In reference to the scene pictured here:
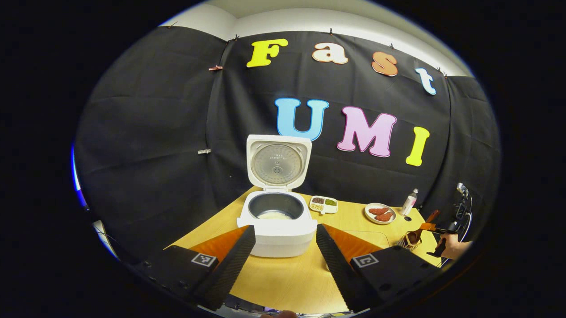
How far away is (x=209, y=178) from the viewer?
99.6 centimetres

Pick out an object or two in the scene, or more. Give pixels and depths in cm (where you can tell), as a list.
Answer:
- wooden table [288, 284]
- wire chopstick holder [405, 242]
- rice cooker [278, 221]: 35.3 cm

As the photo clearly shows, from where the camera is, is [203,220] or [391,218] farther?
[203,220]

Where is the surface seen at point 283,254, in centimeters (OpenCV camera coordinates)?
(0.0, 33.4, 34.8)

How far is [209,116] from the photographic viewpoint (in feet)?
2.95

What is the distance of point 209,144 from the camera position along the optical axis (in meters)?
0.95

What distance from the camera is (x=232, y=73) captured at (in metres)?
0.83

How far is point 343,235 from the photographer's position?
0.351ft

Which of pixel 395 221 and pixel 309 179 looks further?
pixel 309 179

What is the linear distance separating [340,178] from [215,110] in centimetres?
99.4

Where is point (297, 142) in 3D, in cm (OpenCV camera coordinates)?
(5.0, -6.8, 50.0)

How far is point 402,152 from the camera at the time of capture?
64.4 cm

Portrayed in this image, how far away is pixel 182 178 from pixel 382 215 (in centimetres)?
123.0

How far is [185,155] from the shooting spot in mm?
785

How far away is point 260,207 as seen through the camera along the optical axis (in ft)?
1.79

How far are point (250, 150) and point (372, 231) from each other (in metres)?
0.66

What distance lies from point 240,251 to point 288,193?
0.51m

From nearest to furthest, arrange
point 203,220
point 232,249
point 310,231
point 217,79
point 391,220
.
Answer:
1. point 232,249
2. point 310,231
3. point 391,220
4. point 217,79
5. point 203,220
